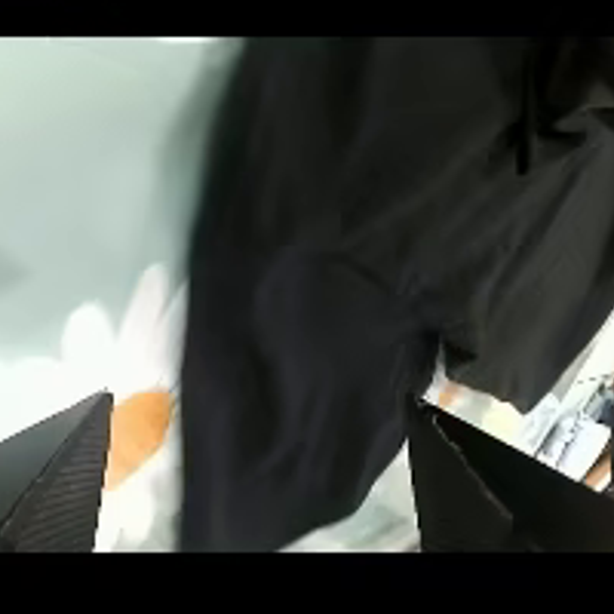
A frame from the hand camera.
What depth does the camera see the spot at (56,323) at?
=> 189 mm
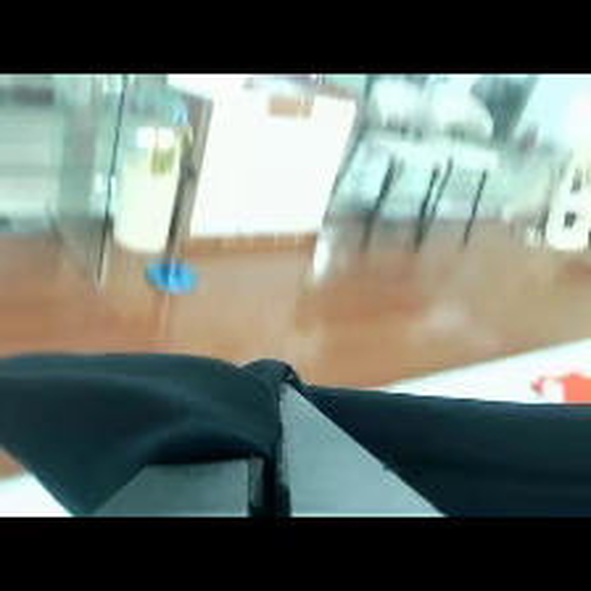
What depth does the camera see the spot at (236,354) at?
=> 1210 mm
